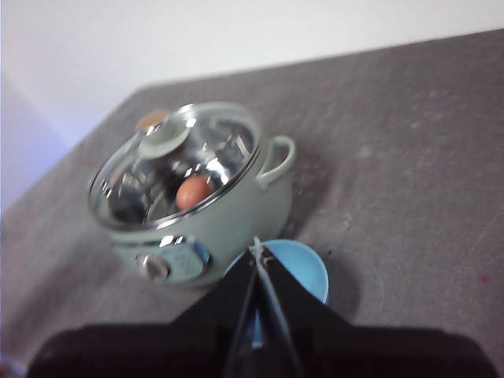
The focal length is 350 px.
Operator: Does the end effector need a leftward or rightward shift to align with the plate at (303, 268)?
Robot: right
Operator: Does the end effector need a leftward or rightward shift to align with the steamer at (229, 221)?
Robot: left
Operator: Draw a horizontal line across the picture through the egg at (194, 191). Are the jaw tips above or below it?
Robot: below
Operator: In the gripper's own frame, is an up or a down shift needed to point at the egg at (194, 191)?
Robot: down
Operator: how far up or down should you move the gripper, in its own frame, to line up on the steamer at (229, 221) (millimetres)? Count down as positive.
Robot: 99
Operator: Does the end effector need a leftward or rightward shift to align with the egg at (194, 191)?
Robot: left
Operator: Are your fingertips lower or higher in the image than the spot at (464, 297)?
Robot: higher
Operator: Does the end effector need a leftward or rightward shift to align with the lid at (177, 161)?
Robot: left
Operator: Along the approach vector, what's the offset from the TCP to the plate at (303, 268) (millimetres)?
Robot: 218
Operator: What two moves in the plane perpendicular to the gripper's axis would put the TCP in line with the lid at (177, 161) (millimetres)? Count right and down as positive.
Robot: -117, 80
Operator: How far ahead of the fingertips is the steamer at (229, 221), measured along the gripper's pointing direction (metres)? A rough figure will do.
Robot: 0.23
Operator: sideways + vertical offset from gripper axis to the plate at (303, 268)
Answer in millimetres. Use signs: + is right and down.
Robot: 51, 153
